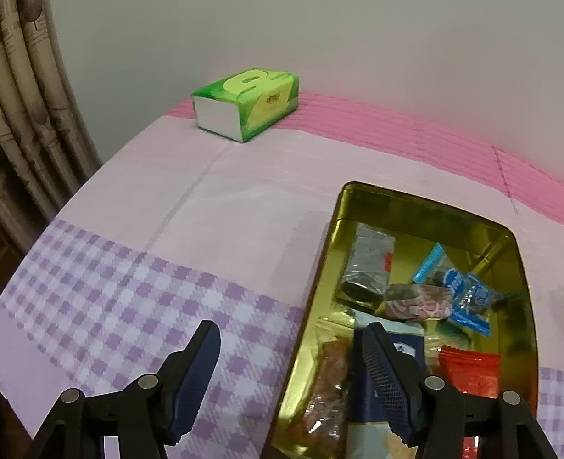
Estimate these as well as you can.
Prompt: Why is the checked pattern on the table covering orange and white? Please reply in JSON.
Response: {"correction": "The checked pattern is not orange and white; it is purple and white."}

Prompt: Could you estimate how far the spot at (x=427, y=204) is from the camera? Round it.
Response: Approximately 0.22 metres.

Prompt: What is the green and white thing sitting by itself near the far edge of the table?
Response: A small box

Prompt: the green tissue box at (x=248, y=104) vs the point at (x=445, y=310), which is further away
Response: The green tissue box at (x=248, y=104).

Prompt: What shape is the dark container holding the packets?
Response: It is a rectangle with rounded corners.

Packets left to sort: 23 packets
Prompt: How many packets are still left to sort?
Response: There are 23 packets left to sort.

